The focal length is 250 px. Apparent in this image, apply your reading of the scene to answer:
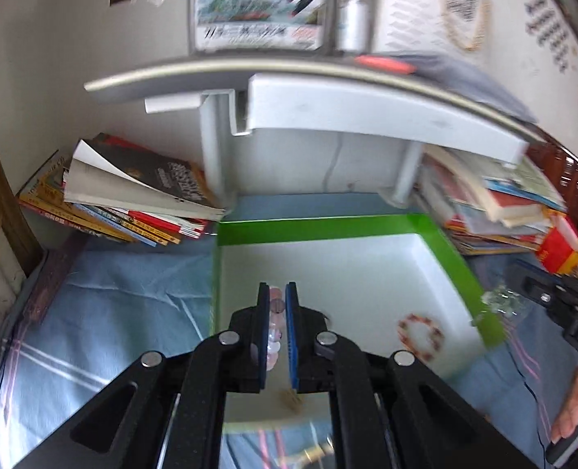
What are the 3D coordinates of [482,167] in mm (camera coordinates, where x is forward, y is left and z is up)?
(254, -261, 86)

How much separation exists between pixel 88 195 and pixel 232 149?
253 millimetres

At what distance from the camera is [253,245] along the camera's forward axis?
0.939 ft

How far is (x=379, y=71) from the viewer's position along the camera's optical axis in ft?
0.396

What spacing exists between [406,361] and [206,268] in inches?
10.75

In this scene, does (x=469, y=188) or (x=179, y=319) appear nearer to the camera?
(x=179, y=319)

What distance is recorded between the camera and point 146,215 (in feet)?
0.939

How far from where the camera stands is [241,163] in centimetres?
42.4

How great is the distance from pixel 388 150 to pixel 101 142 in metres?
0.512

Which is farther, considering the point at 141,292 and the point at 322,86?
the point at 141,292

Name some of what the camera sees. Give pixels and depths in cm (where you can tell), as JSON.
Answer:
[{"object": "grey desk shelf", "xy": [357, 102], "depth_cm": 11.6}, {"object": "red-yellow small box", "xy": [559, 248]}, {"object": "pink bead bracelet", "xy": [274, 336]}, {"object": "red-and-white bead bracelet", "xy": [420, 336]}]

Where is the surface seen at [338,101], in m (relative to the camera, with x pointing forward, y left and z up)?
(0.115, -0.026, 0.068)

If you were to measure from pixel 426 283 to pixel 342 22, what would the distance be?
34.0 centimetres

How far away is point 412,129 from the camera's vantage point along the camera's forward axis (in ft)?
0.425

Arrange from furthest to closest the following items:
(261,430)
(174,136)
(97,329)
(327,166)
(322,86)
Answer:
(327,166)
(174,136)
(97,329)
(261,430)
(322,86)

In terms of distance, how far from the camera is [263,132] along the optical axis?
1.293ft

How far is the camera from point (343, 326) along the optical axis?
0.256 m

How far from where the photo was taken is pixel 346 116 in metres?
0.121
